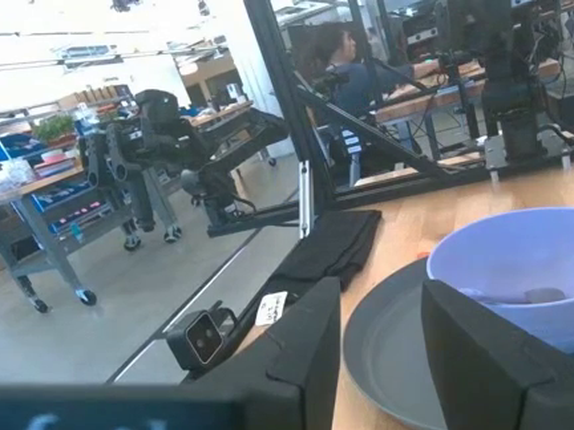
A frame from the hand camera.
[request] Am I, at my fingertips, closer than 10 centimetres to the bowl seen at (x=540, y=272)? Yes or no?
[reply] No.
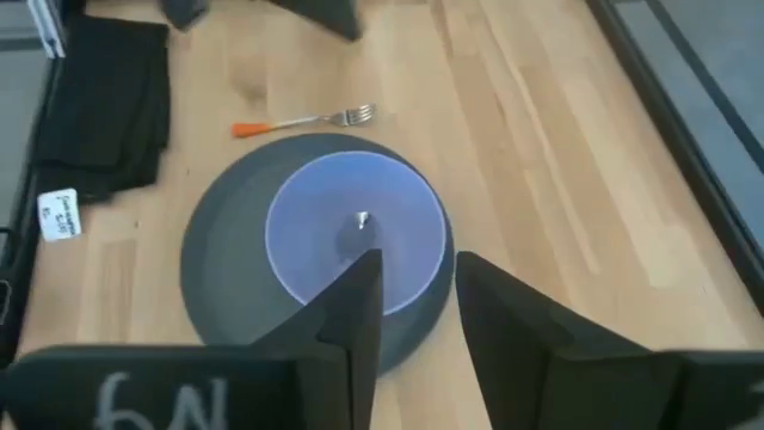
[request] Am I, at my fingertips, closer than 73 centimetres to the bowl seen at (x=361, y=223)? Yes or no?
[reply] Yes.
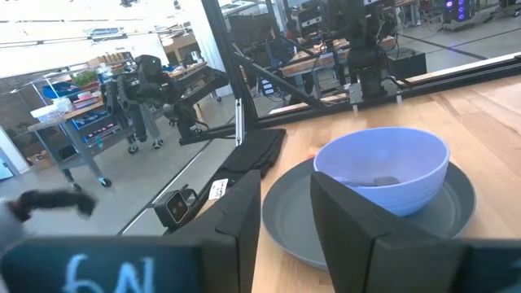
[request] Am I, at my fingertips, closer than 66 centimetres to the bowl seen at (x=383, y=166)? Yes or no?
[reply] Yes.
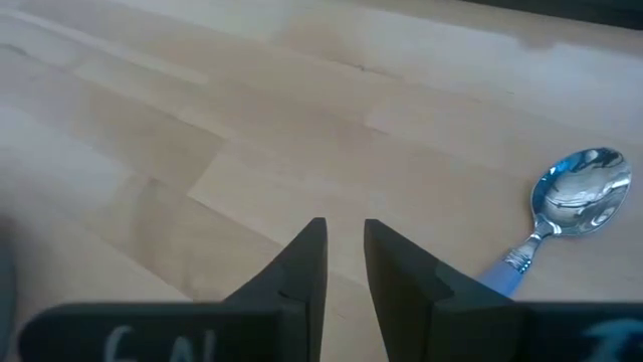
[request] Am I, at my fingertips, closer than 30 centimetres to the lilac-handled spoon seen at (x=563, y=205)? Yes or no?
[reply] Yes.
